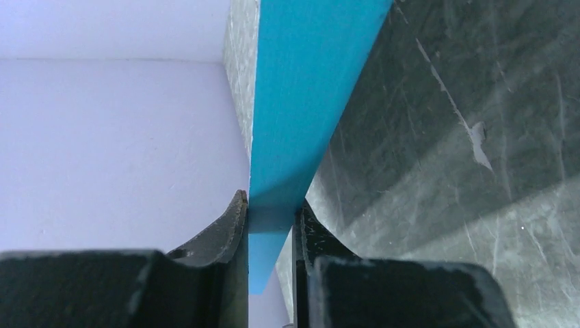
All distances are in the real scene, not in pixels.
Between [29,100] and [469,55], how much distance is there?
820mm

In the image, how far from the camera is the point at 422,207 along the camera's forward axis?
24.6 centimetres

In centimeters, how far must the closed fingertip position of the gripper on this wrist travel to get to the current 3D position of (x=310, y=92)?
8.1

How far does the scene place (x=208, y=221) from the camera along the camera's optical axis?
25.43 inches

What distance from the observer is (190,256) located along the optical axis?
74 mm

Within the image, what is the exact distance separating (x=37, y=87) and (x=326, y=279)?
86.5 centimetres

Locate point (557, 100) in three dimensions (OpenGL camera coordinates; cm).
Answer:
(14.2, 3.4, -15.5)

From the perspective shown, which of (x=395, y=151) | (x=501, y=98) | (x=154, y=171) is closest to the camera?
(x=501, y=98)

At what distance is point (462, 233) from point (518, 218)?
42 millimetres

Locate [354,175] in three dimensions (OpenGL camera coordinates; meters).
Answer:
(0.072, -0.010, -0.327)

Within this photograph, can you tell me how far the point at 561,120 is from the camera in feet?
0.51

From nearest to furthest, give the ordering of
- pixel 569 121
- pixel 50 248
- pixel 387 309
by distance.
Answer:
pixel 387 309, pixel 569 121, pixel 50 248

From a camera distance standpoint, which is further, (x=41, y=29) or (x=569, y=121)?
(x=41, y=29)

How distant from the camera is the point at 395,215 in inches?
10.90

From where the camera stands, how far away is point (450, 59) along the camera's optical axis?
206 millimetres

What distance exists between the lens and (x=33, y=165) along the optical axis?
0.58m

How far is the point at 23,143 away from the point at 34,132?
0.03m

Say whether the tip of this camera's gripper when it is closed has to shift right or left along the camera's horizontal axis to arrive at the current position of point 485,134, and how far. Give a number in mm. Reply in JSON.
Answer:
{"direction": "right", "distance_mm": 134}

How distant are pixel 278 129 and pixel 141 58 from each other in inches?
32.68

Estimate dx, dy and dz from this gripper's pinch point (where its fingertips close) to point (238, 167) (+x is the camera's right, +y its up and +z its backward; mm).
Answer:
(-119, 13, -576)

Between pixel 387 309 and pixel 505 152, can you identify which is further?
pixel 505 152

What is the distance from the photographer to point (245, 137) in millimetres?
705

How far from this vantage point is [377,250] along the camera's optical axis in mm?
307

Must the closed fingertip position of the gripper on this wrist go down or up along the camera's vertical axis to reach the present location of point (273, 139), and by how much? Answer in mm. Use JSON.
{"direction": "up", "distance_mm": 26}

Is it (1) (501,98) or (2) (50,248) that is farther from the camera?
(2) (50,248)

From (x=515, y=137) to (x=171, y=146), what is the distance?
2.184 feet

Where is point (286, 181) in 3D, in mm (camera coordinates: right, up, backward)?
(-1, -6, -110)
